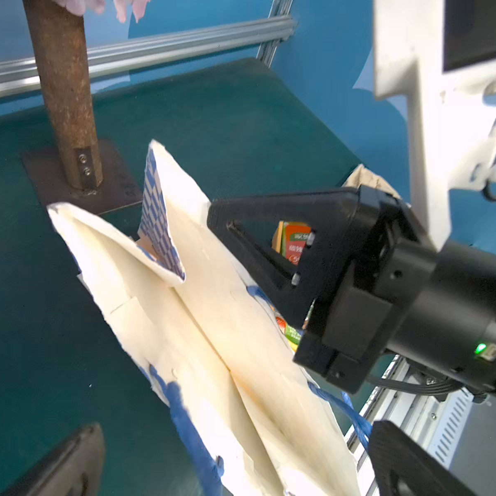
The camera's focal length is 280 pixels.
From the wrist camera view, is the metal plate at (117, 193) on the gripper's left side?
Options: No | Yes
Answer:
Yes
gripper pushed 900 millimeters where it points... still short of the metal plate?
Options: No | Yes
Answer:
No
